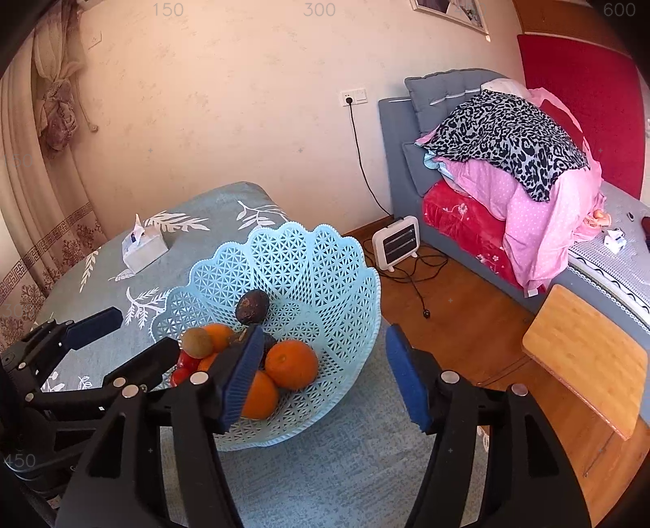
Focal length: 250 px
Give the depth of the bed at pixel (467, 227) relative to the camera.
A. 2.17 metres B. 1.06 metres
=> B
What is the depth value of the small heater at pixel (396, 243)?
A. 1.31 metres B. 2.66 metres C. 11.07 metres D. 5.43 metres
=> A
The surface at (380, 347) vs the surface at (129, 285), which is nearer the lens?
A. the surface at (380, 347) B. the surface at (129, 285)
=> A
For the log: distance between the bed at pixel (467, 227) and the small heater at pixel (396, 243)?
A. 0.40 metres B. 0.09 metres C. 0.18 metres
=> A
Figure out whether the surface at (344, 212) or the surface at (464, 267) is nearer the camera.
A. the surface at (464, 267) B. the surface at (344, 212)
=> A
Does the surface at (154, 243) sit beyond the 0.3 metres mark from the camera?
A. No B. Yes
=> B
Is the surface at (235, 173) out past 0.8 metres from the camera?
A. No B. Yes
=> B
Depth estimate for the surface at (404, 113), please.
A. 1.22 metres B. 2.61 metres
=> A
